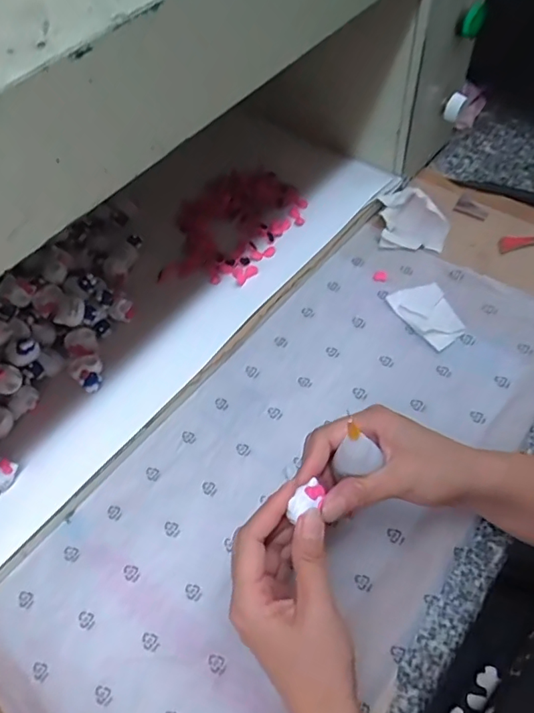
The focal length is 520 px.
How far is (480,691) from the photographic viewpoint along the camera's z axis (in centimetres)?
34.9

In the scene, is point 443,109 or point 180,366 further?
point 443,109

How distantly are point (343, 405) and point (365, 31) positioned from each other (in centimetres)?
30.5

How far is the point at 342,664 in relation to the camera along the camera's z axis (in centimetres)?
26.3

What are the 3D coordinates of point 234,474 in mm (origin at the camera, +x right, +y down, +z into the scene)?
(-25, 90, 394)

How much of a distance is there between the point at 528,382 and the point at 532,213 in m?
0.21

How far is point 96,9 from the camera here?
0.22 metres

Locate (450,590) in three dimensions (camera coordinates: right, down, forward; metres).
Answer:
(0.125, 0.159, 0.352)

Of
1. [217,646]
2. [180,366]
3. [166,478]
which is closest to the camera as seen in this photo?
[217,646]

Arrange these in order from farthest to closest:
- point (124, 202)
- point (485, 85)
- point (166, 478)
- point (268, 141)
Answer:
1. point (485, 85)
2. point (268, 141)
3. point (124, 202)
4. point (166, 478)

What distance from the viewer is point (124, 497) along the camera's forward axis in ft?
1.28

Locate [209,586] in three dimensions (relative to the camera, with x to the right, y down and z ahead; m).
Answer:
(-0.039, 0.156, 0.351)

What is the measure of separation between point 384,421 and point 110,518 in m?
0.21

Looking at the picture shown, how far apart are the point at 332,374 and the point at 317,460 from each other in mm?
135

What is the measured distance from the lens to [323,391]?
16.84 inches

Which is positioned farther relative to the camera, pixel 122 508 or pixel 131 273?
pixel 131 273

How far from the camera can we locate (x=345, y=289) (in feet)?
1.59

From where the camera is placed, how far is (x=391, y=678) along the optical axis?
0.33m

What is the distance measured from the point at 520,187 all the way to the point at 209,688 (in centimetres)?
55.5

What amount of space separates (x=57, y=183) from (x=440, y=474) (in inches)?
10.30

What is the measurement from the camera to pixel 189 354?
448 mm

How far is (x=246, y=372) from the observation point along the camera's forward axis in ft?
1.45

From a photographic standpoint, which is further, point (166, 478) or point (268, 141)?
point (268, 141)
